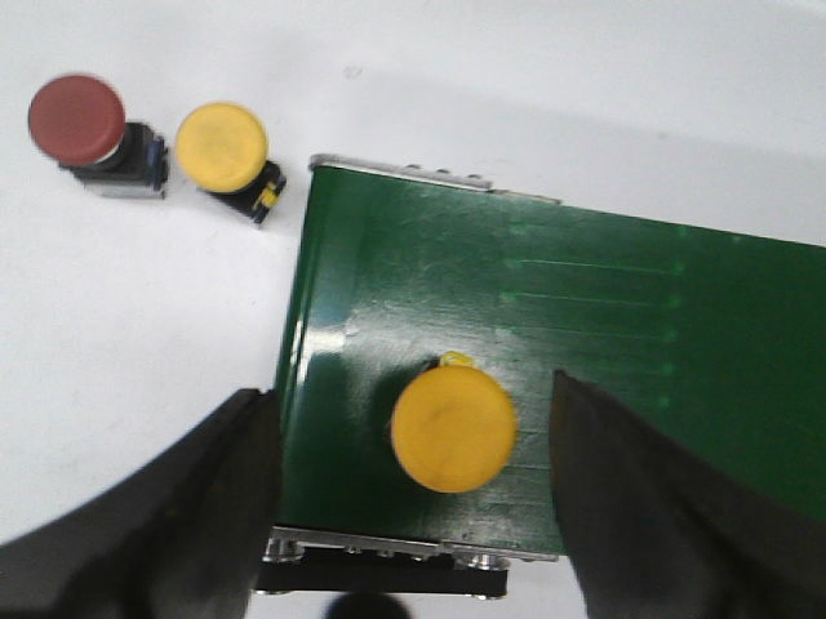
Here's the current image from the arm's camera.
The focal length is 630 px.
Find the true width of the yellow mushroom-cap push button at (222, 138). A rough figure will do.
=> 37 mm
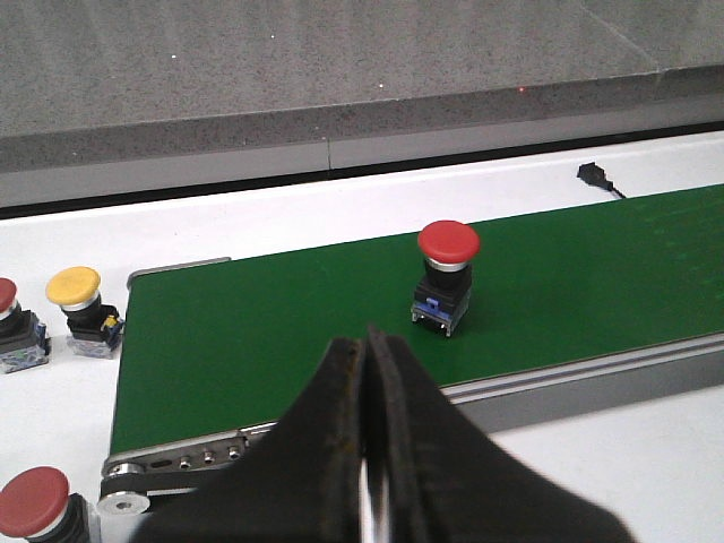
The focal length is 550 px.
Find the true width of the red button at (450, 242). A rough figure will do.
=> 38 mm
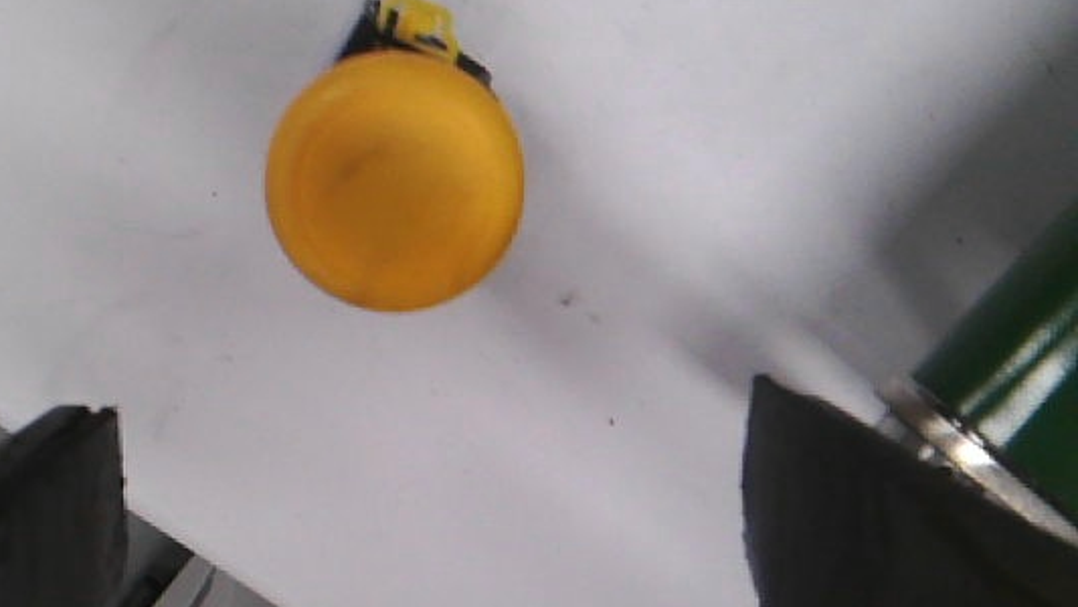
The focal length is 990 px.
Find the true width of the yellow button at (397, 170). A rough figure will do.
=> 38 mm
